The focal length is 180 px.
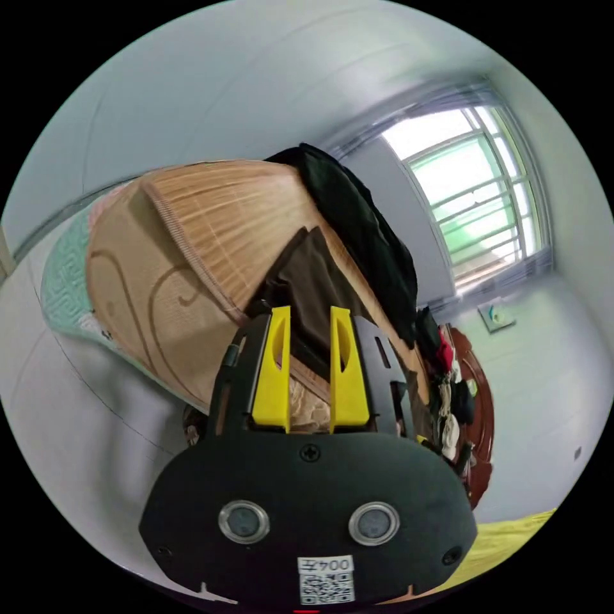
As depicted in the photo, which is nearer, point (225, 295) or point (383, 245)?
point (225, 295)

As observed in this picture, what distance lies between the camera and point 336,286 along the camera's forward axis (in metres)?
0.494

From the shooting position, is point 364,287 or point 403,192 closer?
point 364,287

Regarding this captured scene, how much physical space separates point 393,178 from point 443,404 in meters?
2.852

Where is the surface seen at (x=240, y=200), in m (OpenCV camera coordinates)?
(-0.124, -0.206, 0.281)

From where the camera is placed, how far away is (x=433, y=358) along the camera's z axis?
1.572 m

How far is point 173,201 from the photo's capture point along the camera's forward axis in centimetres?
16.9

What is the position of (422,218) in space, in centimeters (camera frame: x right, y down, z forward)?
(168.6, -138.4, 213.3)

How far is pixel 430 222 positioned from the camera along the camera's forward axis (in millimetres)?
2136

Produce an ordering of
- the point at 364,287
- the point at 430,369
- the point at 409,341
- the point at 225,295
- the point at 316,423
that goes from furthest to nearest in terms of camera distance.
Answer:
1. the point at 430,369
2. the point at 409,341
3. the point at 364,287
4. the point at 316,423
5. the point at 225,295

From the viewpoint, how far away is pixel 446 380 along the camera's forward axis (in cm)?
156.7

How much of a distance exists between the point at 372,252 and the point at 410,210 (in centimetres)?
217.3

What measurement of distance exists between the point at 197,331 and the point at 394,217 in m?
2.853

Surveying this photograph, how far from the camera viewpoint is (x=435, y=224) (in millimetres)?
2137

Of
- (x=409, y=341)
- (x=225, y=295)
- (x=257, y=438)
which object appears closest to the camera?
(x=257, y=438)

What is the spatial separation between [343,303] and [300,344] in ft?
0.785

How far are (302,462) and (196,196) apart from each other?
31.3 centimetres

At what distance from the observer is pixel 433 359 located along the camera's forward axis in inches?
61.92

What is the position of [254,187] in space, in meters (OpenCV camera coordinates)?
(-0.115, -0.264, 0.319)

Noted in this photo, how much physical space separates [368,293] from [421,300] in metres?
2.883

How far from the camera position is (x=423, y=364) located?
1576mm

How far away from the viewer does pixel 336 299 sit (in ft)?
1.524
